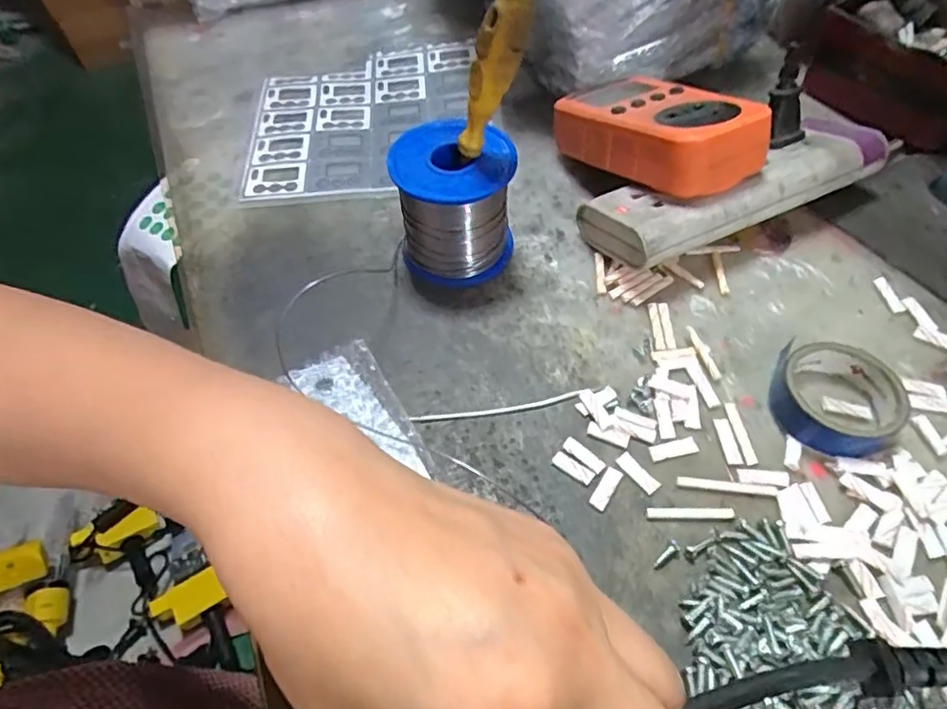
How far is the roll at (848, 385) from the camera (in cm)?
26.9
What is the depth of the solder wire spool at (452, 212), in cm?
32.1
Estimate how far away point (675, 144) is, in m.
0.324
